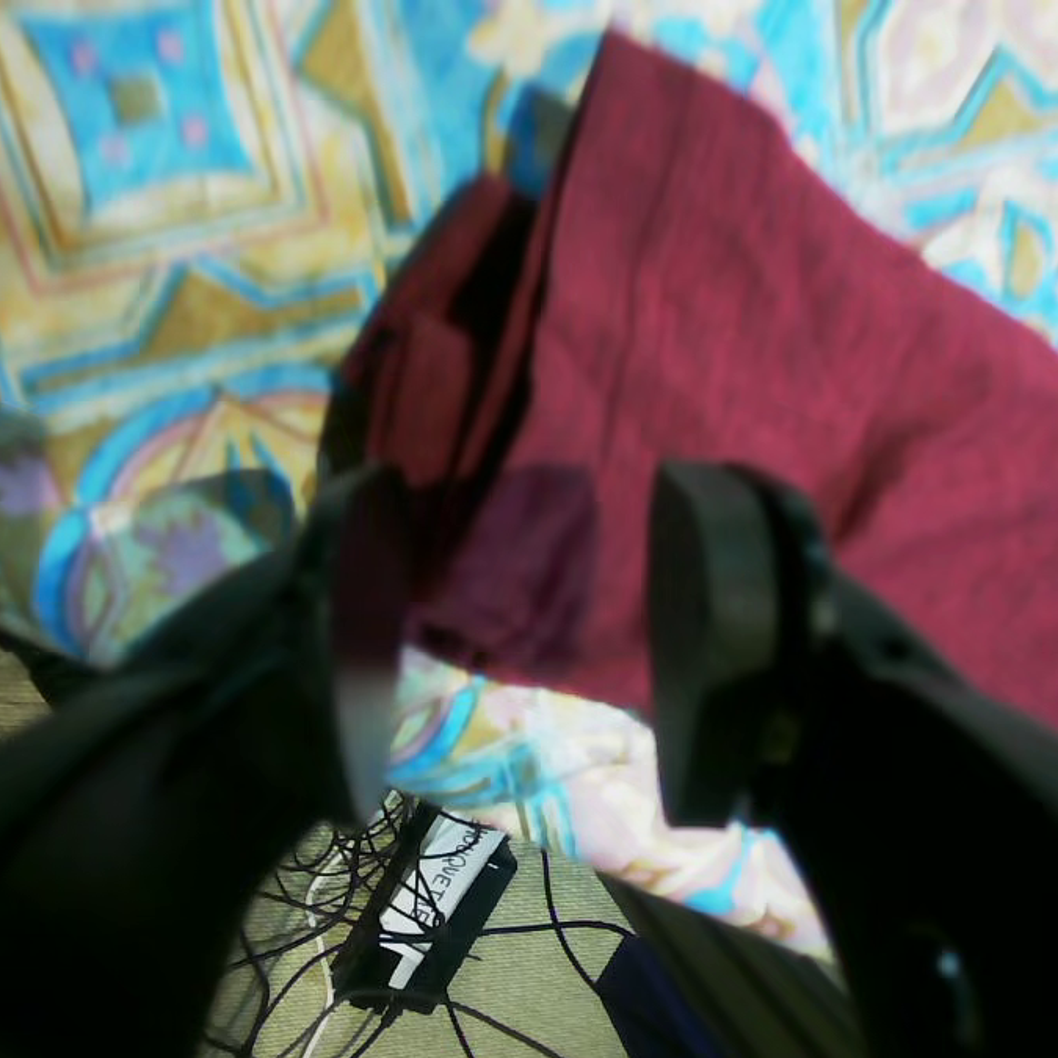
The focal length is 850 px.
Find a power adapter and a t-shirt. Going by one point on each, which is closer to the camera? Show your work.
Power adapter: pixel (423, 923), depth ≈ 97.1 cm
T-shirt: pixel (869, 392), depth ≈ 18.1 cm
Depths: 18.1 < 97.1
Closer: t-shirt
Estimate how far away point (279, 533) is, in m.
0.162
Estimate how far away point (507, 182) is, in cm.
16.2
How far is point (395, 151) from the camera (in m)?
0.156
